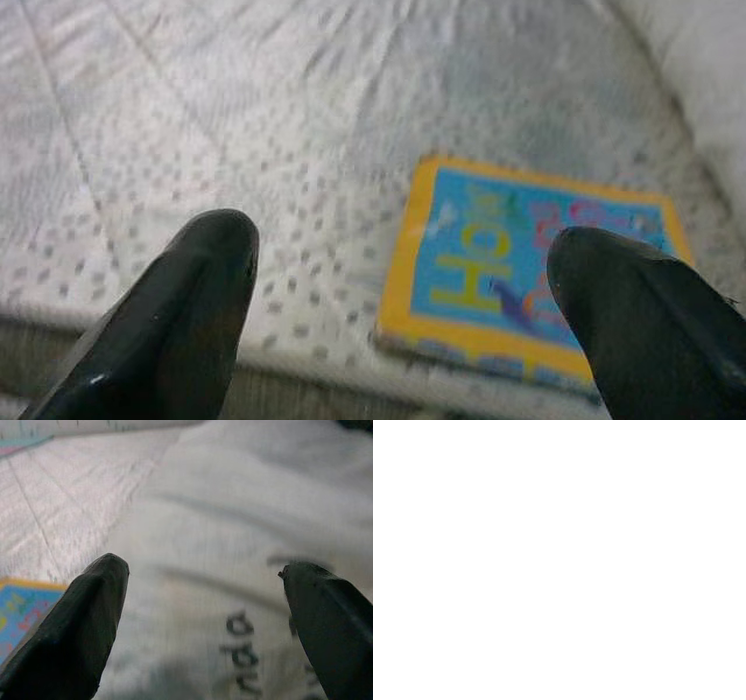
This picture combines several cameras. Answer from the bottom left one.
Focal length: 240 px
> What distance separates the pillow at (233, 536) from the camera? Report lengths in centimeters.
15.3 cm.
> Is the spot at (264, 462) in excess of 10 cm from the lens?
Yes.
> 3 cm: is the spot at (90, 672) farther than that from the camera?
Yes.
> What's the z-distance of the spot at (144, 563) from the camera? Report lengths in centimeters.
17.4 cm.
> How far is the spot at (312, 647) from where the picture was taken? Report lengths in centimeters.
8.0 cm.
